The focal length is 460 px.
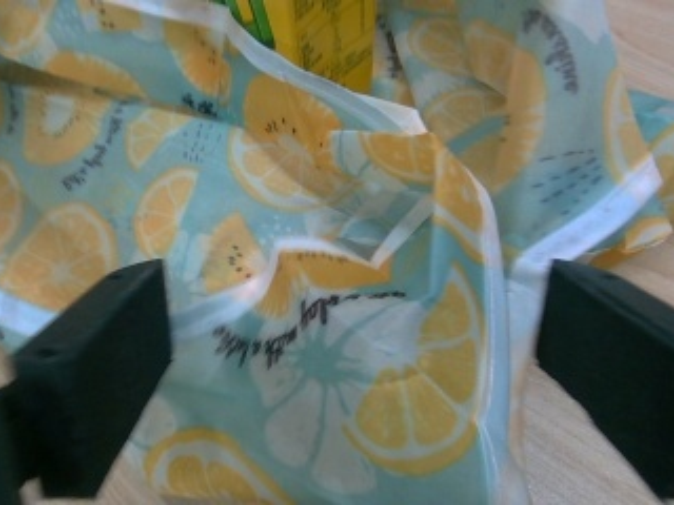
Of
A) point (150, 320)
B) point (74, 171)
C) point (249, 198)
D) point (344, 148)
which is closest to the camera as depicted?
point (150, 320)

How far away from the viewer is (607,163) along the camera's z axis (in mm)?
131

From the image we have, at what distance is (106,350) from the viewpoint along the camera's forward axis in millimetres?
69

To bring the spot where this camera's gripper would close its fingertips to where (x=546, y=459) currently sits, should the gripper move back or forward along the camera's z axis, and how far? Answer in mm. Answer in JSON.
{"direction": "forward", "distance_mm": 20}

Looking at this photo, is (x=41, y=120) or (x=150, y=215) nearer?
(x=150, y=215)

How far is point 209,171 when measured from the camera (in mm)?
149

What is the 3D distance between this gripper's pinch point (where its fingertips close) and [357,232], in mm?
21

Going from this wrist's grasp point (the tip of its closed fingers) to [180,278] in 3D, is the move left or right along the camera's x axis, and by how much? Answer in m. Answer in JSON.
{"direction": "left", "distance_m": 0.050}

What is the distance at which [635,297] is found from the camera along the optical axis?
7.8 centimetres

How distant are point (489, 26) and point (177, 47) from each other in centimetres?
11.0

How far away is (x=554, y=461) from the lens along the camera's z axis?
132 millimetres

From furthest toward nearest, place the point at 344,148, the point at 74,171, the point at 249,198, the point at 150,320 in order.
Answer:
1. the point at 74,171
2. the point at 249,198
3. the point at 344,148
4. the point at 150,320

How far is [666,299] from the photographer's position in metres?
0.155

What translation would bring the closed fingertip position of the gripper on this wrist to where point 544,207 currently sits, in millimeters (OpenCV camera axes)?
(54, -21, 17)

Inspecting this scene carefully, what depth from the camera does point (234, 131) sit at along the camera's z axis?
152 mm

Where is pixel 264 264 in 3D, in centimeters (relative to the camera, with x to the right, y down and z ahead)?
(-2.0, 0.3, 12.5)

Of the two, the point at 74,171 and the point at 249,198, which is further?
the point at 74,171

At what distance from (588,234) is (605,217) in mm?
13

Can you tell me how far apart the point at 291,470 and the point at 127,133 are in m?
0.130

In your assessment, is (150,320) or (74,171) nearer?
(150,320)

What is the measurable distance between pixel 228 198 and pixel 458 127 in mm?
92

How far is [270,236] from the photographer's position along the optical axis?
0.133 m

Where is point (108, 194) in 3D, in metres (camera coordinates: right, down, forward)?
(-0.082, -0.021, 0.159)

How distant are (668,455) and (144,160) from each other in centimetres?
15.7

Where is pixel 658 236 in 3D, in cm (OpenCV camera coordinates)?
(9.2, -0.5, 13.5)

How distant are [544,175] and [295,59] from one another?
0.269 ft

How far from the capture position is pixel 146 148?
15.7 centimetres
